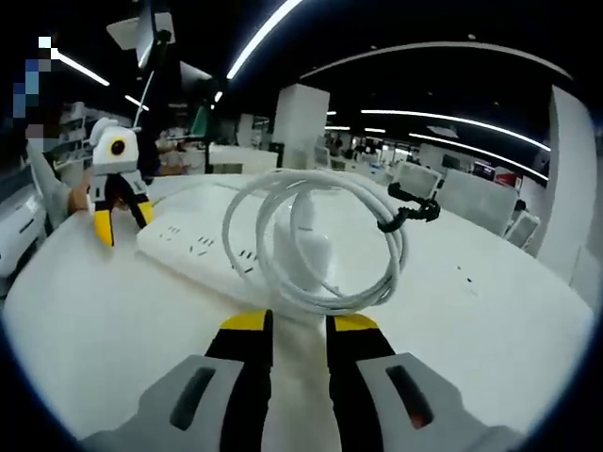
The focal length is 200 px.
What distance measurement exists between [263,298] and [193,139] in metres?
1.686

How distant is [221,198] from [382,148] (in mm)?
4940

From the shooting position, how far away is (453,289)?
0.592 ft

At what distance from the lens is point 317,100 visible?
167.35 inches

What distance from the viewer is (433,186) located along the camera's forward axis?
1417 millimetres

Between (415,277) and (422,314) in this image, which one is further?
(415,277)

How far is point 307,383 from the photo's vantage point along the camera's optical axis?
3.42 inches

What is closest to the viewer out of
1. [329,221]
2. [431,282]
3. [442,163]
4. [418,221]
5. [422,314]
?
[422,314]

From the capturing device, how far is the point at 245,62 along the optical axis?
3.009 m

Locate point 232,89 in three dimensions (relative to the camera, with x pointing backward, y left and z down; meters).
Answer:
(-4.377, 1.893, -3.798)

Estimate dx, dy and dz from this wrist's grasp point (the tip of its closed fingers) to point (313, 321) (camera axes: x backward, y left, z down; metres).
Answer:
(-0.007, 0.002, 0.015)

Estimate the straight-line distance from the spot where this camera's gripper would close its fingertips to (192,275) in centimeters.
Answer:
10.4

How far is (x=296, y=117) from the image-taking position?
421.9cm

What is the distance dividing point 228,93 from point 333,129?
3098 mm

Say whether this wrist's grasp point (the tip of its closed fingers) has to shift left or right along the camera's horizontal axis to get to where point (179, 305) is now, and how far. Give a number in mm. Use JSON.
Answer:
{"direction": "left", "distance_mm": 103}

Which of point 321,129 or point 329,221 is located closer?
point 329,221

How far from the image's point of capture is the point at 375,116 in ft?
14.208

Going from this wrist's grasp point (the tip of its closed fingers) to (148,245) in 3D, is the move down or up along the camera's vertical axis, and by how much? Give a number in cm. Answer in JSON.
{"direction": "up", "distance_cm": 3.6}

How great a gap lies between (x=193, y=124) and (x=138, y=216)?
4.984ft

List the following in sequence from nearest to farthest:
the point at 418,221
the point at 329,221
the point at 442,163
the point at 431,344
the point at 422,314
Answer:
the point at 431,344 → the point at 422,314 → the point at 329,221 → the point at 418,221 → the point at 442,163

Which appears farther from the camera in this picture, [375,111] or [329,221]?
[375,111]

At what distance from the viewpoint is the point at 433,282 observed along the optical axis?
7.62 inches

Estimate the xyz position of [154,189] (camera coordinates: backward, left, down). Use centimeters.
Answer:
(-39.2, 36.2, -9.0)

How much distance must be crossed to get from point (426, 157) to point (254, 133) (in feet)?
14.685

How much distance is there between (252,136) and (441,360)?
18.752 ft

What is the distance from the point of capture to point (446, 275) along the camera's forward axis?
210 millimetres

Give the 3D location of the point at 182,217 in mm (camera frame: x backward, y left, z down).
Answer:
(-206, 139, -10)
